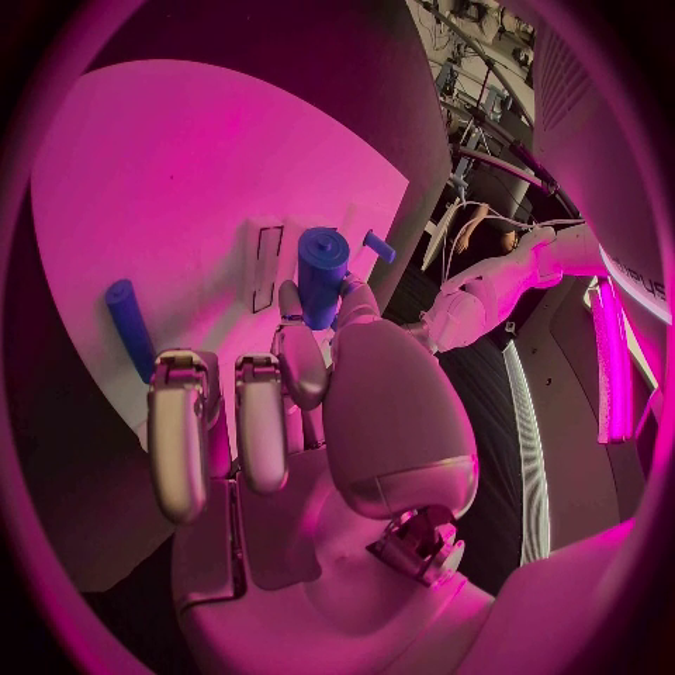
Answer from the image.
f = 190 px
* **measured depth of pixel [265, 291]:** 13.4cm
